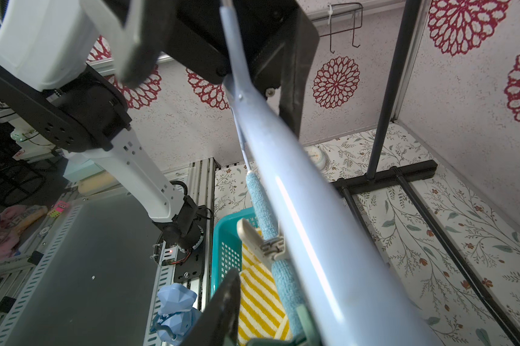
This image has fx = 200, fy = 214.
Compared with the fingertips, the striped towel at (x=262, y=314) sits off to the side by 33 mm to the left.
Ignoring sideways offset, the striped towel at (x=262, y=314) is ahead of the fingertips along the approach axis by 155 mm.
